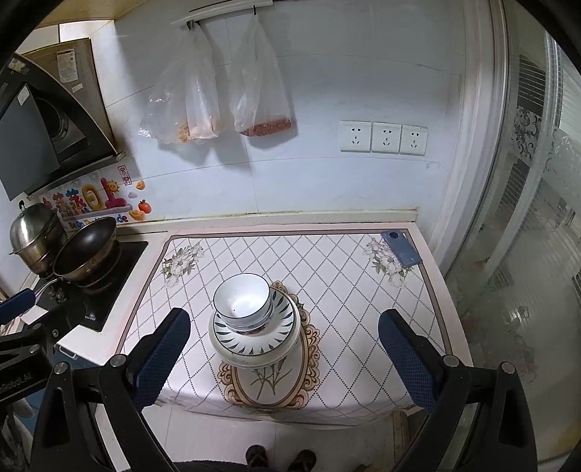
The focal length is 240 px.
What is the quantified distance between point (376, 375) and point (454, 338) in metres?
0.223

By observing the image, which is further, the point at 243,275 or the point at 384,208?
the point at 384,208

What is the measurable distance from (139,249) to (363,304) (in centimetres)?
79.9

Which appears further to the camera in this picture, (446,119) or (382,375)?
(446,119)

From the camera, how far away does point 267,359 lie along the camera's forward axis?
16.09 inches

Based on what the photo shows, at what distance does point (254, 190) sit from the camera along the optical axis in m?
0.729

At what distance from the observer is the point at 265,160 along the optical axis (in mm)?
657

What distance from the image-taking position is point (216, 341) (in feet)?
1.444

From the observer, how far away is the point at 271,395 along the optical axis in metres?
0.384

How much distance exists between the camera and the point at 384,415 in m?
0.414

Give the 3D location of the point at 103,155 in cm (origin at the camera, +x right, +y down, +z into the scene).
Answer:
(-58.3, -26.0, 53.0)

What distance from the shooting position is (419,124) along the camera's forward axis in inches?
21.43

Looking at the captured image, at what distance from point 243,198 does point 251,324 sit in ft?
1.497

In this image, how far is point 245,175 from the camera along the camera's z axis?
2.275ft

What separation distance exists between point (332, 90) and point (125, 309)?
2.785 feet

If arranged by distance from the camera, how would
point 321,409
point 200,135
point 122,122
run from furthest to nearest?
point 122,122
point 200,135
point 321,409

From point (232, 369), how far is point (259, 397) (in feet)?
0.286

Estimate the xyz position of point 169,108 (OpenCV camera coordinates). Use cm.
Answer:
(-30.2, -32.6, 47.2)

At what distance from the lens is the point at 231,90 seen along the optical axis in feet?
1.608

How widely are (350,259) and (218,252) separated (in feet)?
1.334

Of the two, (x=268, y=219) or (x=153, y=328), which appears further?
(x=268, y=219)

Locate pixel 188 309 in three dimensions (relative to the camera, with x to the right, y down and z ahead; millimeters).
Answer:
(-269, 194, 557)

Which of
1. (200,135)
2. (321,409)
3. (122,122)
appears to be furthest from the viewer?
(122,122)
